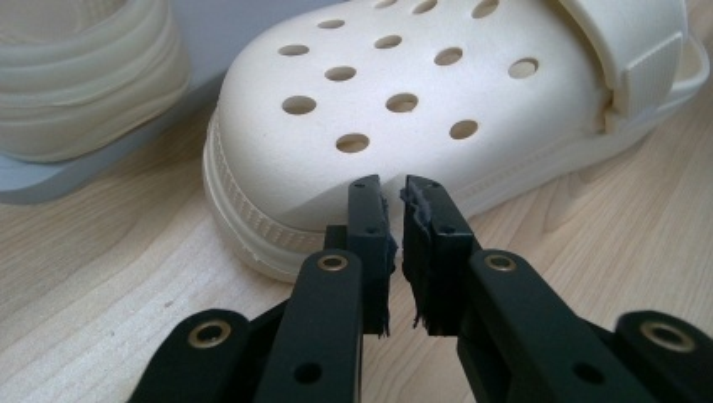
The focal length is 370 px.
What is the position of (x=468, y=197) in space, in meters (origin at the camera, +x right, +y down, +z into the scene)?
(0.037, -0.001, 0.120)

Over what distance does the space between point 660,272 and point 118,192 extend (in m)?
0.26

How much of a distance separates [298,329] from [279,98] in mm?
62

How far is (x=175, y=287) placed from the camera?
0.14 meters

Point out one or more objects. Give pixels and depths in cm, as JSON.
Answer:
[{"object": "clog", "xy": [404, 93], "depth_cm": 10.0}]

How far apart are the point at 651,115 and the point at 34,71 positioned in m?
0.23

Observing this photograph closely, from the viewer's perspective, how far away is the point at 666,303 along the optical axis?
0.18 meters

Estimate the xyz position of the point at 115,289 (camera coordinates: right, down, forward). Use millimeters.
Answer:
(-89, 32, 134)

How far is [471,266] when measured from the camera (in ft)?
0.22

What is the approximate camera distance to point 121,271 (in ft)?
0.45

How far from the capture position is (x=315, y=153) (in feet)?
0.30

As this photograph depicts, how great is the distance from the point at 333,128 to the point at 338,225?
2.5cm

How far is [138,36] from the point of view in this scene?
0.380 feet

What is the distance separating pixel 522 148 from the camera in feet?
0.37

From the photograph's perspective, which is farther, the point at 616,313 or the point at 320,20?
the point at 616,313

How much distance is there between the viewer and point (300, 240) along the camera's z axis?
0.10 meters

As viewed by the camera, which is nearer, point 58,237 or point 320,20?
point 320,20

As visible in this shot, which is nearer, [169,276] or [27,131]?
[27,131]
